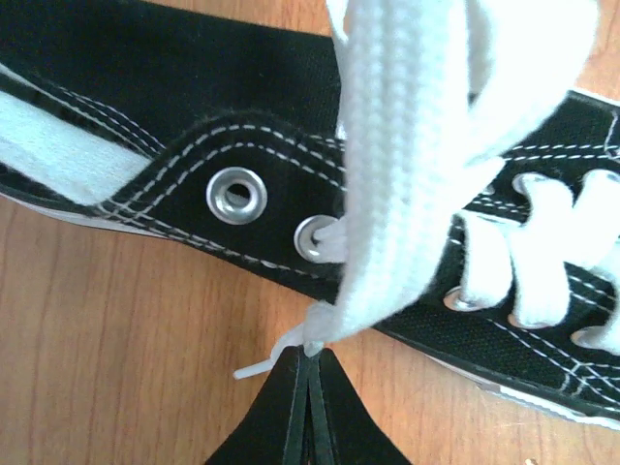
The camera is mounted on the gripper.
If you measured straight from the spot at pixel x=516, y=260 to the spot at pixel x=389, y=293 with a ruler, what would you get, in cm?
Around 3.1 cm.

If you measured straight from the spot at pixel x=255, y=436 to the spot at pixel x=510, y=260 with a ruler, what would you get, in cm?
Around 5.4 cm.

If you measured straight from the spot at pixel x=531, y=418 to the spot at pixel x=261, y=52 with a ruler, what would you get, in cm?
Around 13.8 cm.

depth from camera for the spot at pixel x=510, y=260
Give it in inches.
Around 2.7 in.

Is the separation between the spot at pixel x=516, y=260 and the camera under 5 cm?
Nope.

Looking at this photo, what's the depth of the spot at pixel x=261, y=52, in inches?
Around 3.9 in.

